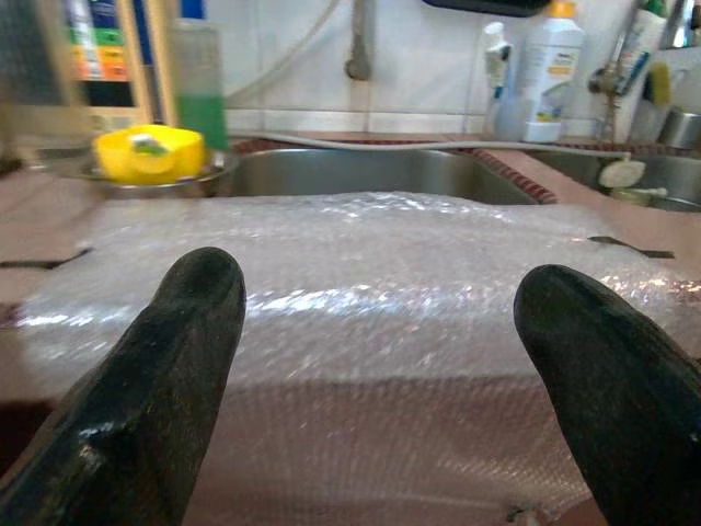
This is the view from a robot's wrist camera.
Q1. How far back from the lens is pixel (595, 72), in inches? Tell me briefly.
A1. Looking through the camera, pixel (595, 72) is about 32.9 in away.

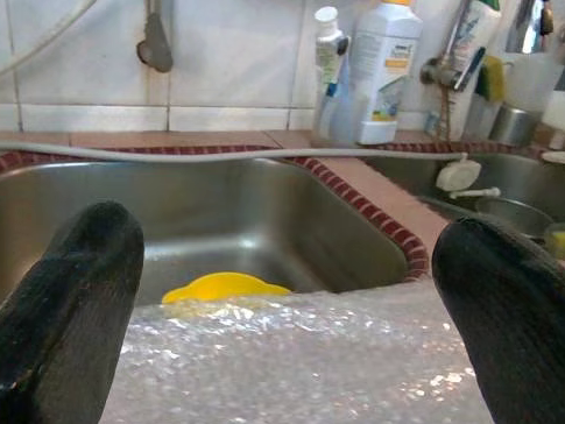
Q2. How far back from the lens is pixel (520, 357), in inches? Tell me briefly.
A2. Looking through the camera, pixel (520, 357) is about 3.0 in away.

